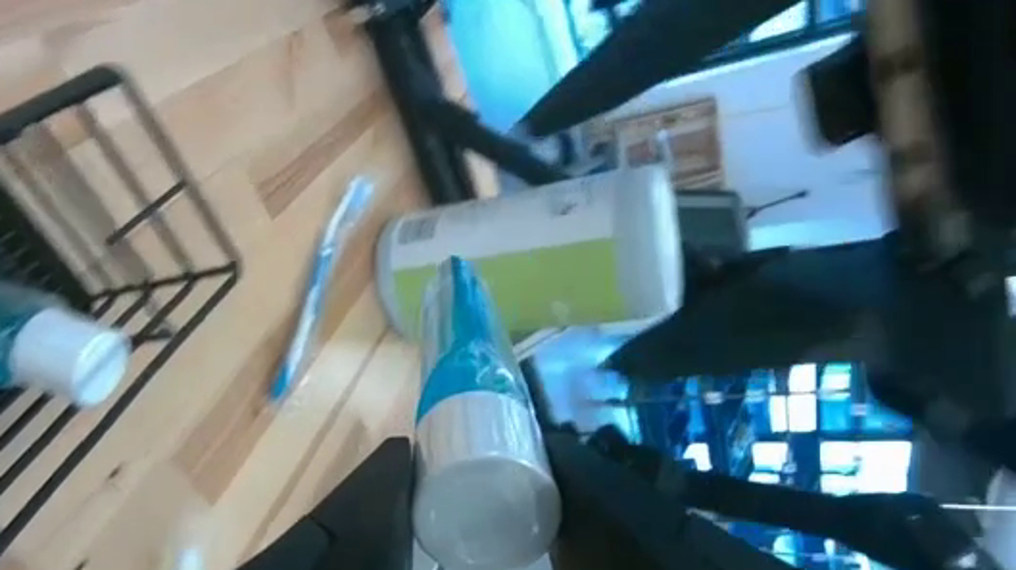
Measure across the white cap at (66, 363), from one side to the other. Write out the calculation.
Actual size ≈ 2.3 cm
Edge pixels: (54, 394), (85, 317)
Size in the image = √((85 − 54)² + (394 − 317)²) = 83 px
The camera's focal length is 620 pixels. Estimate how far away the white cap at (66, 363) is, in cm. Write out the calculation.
Depth = focal length × actual size / size in the image = 620 × 2.3 / 83 = 17.2 cm
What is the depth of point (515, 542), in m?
0.090
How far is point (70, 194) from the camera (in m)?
0.269
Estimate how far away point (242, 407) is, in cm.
35.2
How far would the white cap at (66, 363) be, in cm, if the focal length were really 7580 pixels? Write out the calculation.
Depth = focal length × actual size / size in the image = 7580 × 2.3 / 83 = 210.0 cm
